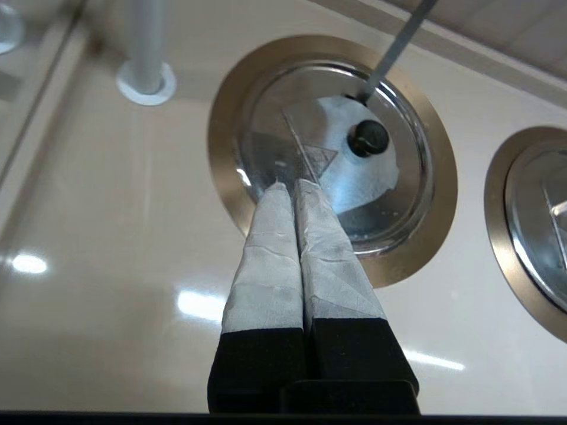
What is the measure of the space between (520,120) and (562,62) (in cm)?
9.1

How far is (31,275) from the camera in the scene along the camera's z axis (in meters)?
0.308

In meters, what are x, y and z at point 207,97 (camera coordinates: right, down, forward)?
(-0.083, -0.124, 0.411)

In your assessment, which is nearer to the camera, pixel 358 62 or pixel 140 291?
pixel 140 291

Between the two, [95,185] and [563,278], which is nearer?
[95,185]

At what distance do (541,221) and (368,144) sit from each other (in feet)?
0.863

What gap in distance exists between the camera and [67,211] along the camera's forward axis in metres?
0.334

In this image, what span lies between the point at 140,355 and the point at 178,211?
134 mm

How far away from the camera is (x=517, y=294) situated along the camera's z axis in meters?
0.467

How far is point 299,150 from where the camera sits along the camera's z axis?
1.375 feet

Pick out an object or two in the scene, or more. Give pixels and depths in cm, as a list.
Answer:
- lid (292, 147): 41.7 cm

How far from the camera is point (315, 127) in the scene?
436mm

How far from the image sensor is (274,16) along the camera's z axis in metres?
0.478

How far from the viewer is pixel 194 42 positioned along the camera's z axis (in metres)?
0.428

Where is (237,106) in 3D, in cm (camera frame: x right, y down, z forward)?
(-5.1, -11.4, 41.2)

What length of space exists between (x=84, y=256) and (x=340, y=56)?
371mm

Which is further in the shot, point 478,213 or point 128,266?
point 478,213

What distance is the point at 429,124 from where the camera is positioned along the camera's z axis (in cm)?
49.9
